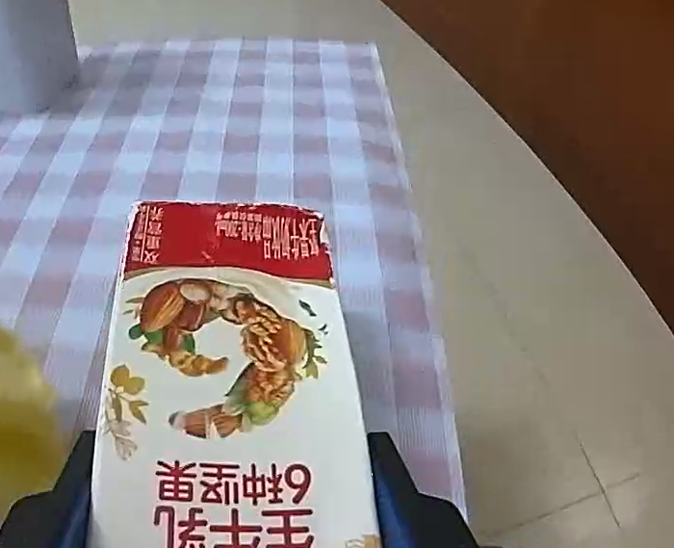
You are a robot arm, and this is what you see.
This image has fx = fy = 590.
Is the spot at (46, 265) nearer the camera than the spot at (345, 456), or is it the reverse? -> the spot at (345, 456)
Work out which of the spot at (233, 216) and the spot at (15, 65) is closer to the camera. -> the spot at (233, 216)
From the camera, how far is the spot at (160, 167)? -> 22.5 centimetres
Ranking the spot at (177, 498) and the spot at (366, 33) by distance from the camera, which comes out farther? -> the spot at (366, 33)
